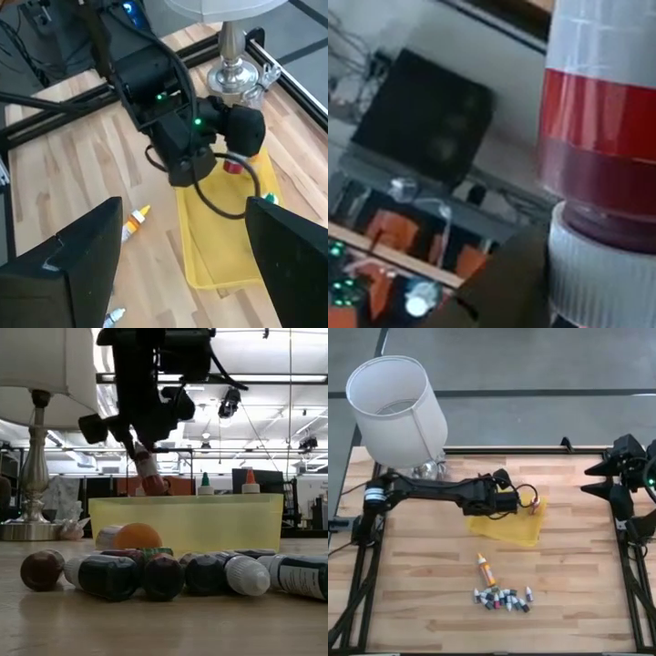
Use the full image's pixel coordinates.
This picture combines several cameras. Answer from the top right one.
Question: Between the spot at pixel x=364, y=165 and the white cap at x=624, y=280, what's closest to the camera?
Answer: The white cap at x=624, y=280.

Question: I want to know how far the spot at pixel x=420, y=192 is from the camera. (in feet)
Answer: 8.7 ft.

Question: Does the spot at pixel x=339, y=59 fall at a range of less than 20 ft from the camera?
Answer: Yes.

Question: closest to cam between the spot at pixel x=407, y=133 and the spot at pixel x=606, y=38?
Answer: The spot at pixel x=606, y=38.

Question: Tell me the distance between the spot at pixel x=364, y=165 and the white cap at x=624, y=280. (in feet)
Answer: 8.4 ft.

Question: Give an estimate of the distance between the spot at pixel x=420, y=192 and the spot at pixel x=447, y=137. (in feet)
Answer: 1.0 ft.

